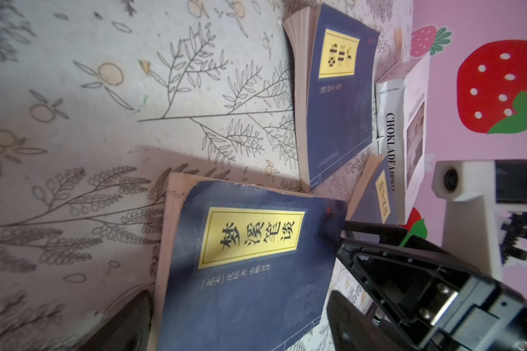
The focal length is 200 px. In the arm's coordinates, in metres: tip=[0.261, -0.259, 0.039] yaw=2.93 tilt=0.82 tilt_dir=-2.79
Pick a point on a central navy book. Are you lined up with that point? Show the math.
Central navy book: pixel (241, 278)
Spot straight below the gripper: (214, 285)
Gap right in the image ≈ 0.021 m
Gap up in the image ≈ -0.004 m
Image right, in the arm's axes = (cos(yaw), sin(yaw)) = (cos(2.93), sin(2.93)) = (-0.978, 0.210)
Image up, in the arm's axes = (-sin(yaw), cos(yaw)) = (-0.210, -0.978)
Move = gap right · image right + gap up · image up = 0.021 · (-0.978, 0.210) + (-0.004) · (-0.210, -0.978) = (-0.020, 0.008) m
Target = tip + move = (0.261, -0.259) + (-0.020, 0.008) = (0.241, -0.251) m
Distance to move = √((-0.020)² + 0.008²) = 0.022 m
Lined up (within 0.02 m)? 0.022 ≥ 0.02, so no
